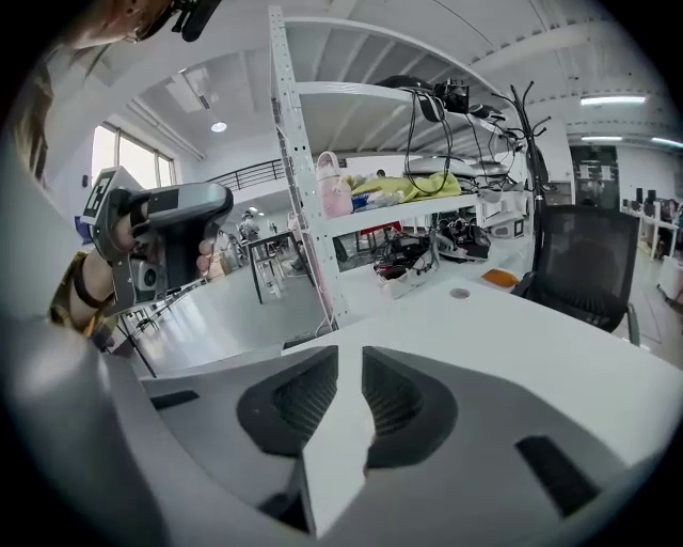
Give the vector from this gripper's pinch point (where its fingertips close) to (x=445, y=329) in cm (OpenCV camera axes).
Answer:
(23.3, 8.8, 21.4)

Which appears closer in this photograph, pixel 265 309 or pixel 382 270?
pixel 382 270

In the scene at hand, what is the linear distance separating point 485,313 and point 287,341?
117.7 centimetres

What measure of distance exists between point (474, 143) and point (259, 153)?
670.4cm

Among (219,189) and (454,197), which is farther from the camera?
(454,197)

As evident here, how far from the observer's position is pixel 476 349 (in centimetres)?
24.5

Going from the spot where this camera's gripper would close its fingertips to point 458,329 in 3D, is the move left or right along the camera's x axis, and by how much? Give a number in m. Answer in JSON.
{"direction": "right", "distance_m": 0.259}

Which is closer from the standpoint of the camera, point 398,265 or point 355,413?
point 355,413

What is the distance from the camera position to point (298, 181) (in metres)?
0.37

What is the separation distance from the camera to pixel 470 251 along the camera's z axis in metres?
0.79

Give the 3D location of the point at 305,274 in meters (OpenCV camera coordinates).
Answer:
(-0.661, 0.101, 2.548)

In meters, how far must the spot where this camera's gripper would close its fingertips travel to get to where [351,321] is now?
0.44

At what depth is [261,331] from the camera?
4.133ft

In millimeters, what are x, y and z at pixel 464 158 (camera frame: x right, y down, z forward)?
(1230, -1138, 1260)

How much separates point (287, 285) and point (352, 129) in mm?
2026

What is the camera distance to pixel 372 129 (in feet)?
2.19

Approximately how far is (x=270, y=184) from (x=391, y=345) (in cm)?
685.3

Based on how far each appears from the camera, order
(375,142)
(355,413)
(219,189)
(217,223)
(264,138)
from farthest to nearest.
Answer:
(264,138) > (375,142) > (355,413) > (217,223) > (219,189)

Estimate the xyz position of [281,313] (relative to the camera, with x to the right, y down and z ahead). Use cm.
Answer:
(-65.0, 45.5, 150.0)

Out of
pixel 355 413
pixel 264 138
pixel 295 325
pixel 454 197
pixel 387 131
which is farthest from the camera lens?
pixel 264 138

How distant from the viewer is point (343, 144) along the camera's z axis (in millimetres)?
804

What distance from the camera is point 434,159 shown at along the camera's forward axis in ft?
2.36

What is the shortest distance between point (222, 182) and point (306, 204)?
698.3 cm

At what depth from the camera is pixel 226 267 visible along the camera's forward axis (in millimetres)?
4620

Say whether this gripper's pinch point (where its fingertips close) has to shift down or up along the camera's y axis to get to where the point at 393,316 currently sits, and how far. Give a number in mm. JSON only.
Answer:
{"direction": "down", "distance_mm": 80}

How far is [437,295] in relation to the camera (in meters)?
0.45

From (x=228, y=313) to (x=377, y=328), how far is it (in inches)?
83.43
